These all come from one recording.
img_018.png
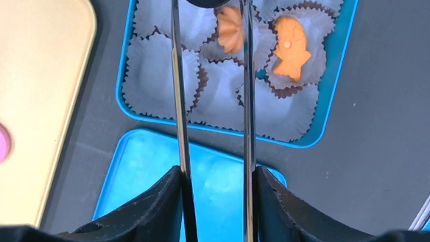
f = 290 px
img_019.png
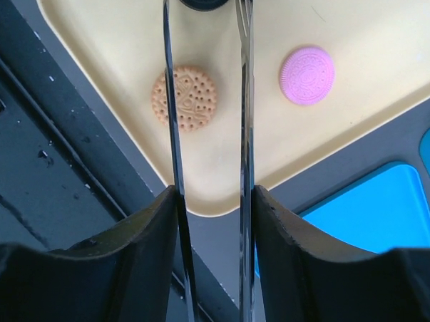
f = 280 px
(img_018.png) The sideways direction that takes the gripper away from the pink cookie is right.
